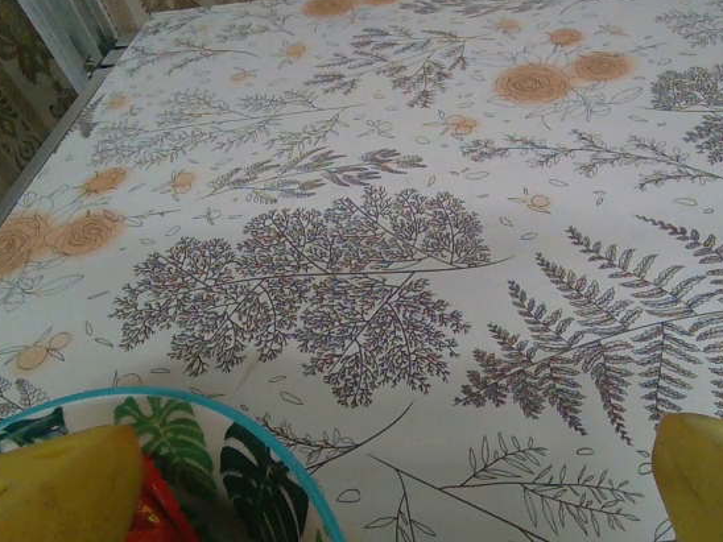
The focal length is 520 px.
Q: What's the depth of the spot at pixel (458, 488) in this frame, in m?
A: 0.152 m
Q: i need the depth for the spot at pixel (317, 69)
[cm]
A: 32.2 cm
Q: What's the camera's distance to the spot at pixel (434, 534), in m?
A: 0.145 m
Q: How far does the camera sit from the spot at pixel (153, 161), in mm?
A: 284 mm
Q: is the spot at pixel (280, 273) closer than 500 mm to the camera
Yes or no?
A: yes
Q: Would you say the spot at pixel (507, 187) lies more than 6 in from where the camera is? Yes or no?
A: yes
